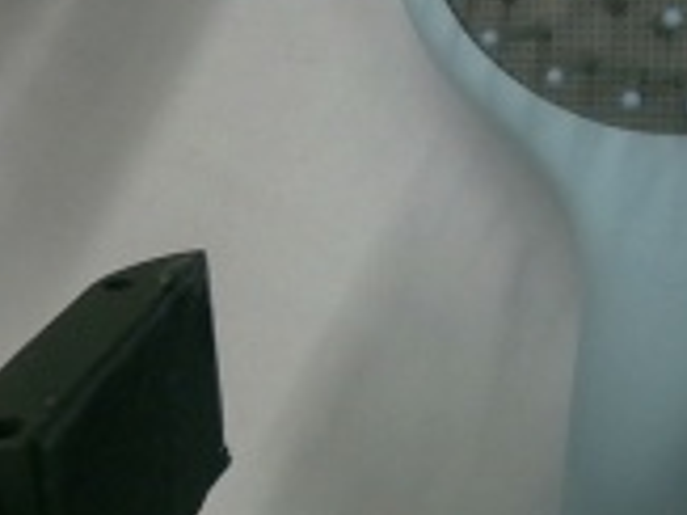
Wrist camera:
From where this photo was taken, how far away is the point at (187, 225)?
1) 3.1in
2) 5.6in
2) 5.6in
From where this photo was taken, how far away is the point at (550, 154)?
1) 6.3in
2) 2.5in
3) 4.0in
3) 4.0in
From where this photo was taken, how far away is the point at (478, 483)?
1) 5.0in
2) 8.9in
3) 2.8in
1) 5.0in
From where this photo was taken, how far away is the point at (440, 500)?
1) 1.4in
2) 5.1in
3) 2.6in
2) 5.1in
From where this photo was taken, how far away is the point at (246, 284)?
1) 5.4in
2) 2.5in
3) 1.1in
1) 5.4in
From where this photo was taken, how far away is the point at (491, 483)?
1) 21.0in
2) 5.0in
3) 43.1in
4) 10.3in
2) 5.0in
